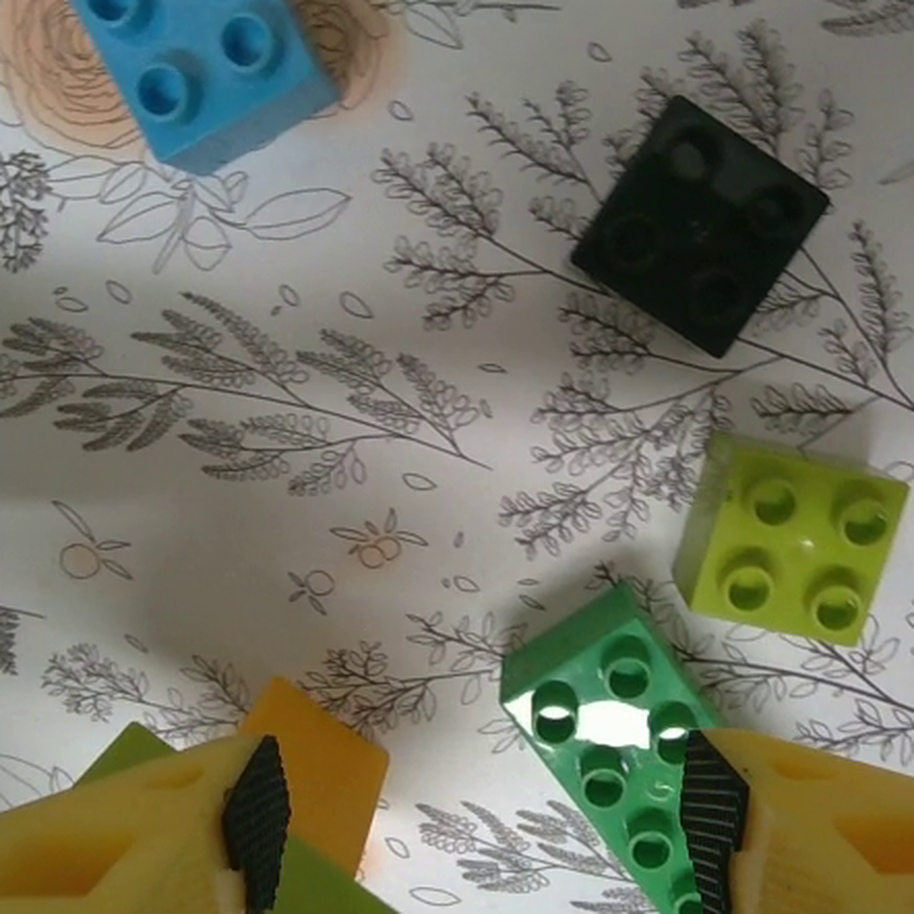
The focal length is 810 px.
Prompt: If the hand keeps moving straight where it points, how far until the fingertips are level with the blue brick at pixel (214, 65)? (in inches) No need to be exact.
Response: 3in.

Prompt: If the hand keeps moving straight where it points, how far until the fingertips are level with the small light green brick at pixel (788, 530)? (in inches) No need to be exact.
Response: 2in.

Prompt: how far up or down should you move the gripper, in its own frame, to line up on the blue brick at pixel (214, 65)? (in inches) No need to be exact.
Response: 3in up.

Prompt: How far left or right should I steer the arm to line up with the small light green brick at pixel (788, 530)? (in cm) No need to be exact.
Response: 5cm to the right.

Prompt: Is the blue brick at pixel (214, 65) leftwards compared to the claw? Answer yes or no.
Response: Yes.

